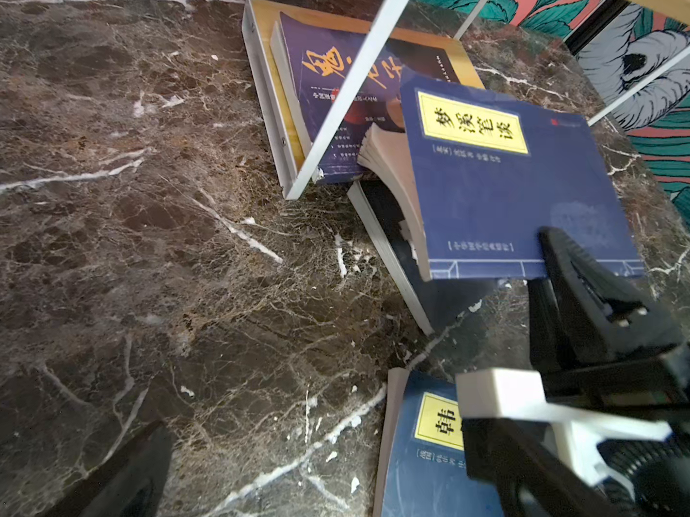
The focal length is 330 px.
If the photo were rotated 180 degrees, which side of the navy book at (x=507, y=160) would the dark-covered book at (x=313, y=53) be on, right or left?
Right.
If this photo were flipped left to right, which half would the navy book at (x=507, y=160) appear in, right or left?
Left.
